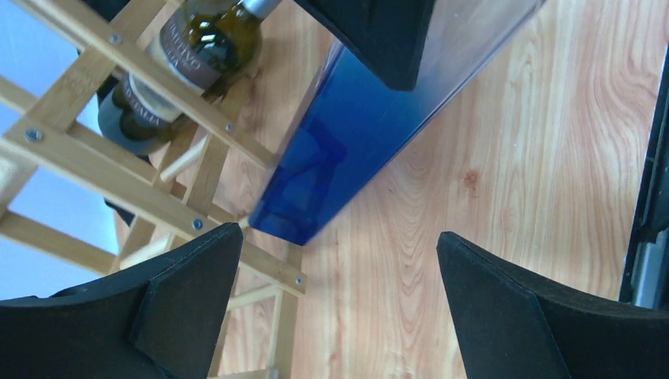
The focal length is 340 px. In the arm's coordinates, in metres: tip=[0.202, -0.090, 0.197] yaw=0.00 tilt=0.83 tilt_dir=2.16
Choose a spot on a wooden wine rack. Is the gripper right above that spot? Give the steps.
Wooden wine rack: pixel (47, 141)
Where the gripper would land: (449, 177)
Offset right in the picture ≈ -0.166 m
Offset up in the picture ≈ 0.034 m
Picture right, in the arm's axes = (cos(yaw), sin(yaw)) = (cos(0.00), sin(0.00)) = (1.000, 0.000)
Picture up, in the arm's axes = (-sin(yaw), cos(yaw)) = (0.000, 1.000)
Move = offset right · picture right + offset up · picture up = -0.166 · (1.000, 0.000) + 0.034 · (0.000, 1.000) = (-0.166, 0.034) m
Target = tip + move = (0.202, -0.090) + (-0.166, 0.034) = (0.036, -0.056) m
Distance to move = √((-0.166)² + 0.034²) = 0.169 m
Lined up (within 0.02 m)? 0.169 ≥ 0.02, so no
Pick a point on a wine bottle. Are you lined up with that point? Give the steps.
Wine bottle: pixel (205, 45)
Where the gripper would land: (449, 177)
Offset right in the picture ≈ -0.179 m
Offset up in the picture ≈ 0.107 m
Picture right, in the arm's axes = (cos(yaw), sin(yaw)) = (cos(0.00), sin(0.00)) = (1.000, 0.000)
Picture up, in the arm's axes = (-sin(yaw), cos(yaw)) = (0.000, 1.000)
Move = offset right · picture right + offset up · picture up = -0.179 · (1.000, 0.000) + 0.107 · (0.000, 1.000) = (-0.179, 0.107) m
Target = tip + move = (0.202, -0.090) + (-0.179, 0.107) = (0.023, 0.017) m
Distance to move = √((-0.179)² + 0.107²) = 0.209 m
Lined up (within 0.02 m)? 0.209 ≥ 0.02, so no
